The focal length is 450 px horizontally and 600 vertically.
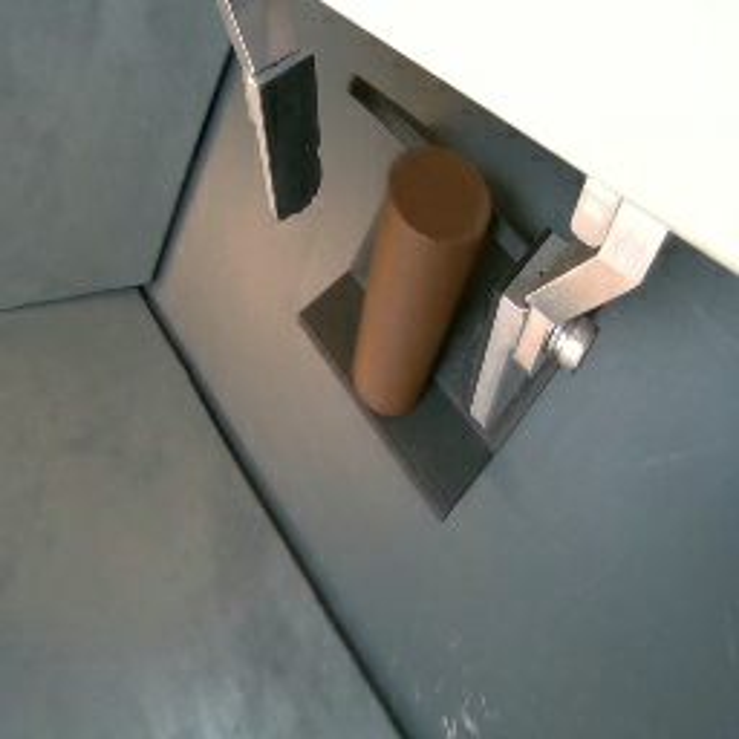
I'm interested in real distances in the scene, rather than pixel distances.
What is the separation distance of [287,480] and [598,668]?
8.30 inches

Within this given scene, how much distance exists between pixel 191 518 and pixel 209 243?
158mm

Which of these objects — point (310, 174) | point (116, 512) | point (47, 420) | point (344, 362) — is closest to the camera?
point (310, 174)

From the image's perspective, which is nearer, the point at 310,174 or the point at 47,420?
the point at 310,174

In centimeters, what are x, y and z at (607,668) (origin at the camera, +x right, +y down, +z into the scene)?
(12.5, 11.4, 22.7)

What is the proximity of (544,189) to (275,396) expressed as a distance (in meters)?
0.204

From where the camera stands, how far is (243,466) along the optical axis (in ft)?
1.160

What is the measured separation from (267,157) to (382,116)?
0.215 feet

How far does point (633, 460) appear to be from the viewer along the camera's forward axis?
213mm

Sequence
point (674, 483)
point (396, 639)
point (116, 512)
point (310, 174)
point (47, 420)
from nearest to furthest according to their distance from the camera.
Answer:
point (310, 174) → point (674, 483) → point (396, 639) → point (116, 512) → point (47, 420)

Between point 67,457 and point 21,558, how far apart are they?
0.059 m

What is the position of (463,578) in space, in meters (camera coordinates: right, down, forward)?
(0.060, 0.092, 0.264)

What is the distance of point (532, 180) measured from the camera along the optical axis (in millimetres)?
226

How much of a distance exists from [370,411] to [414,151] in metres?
0.108

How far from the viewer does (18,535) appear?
0.326m

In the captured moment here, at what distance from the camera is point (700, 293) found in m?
0.194

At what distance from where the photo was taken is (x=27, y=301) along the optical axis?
39.0cm

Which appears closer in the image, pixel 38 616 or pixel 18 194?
pixel 38 616

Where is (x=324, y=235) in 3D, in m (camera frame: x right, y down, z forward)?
(-0.024, -0.066, 0.294)

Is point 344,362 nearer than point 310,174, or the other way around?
point 310,174

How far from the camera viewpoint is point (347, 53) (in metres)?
0.274

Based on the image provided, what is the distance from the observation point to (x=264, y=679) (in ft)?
0.971

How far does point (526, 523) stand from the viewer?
24.2 cm
